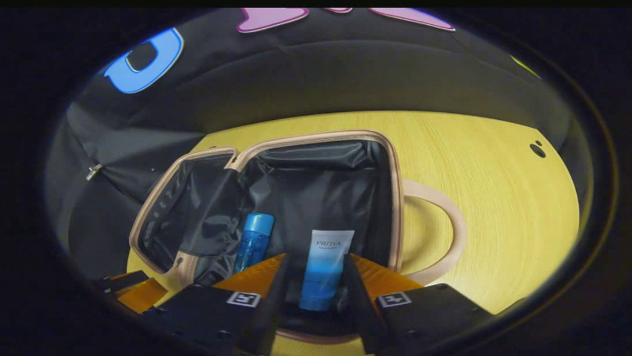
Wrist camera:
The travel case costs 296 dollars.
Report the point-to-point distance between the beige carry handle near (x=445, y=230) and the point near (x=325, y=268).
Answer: 157 mm
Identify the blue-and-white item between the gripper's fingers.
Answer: A tube of toiletry or cosmetic product
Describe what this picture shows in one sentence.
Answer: A two-fingered gripper reaches into an open black-lined case with pinkish-beige trim on a light wooden table, where a blue-and-white tube and a blue bottle lie.
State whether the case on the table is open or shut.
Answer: Open
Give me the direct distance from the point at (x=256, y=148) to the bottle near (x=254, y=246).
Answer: 174 mm
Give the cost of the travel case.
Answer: 296 dollars
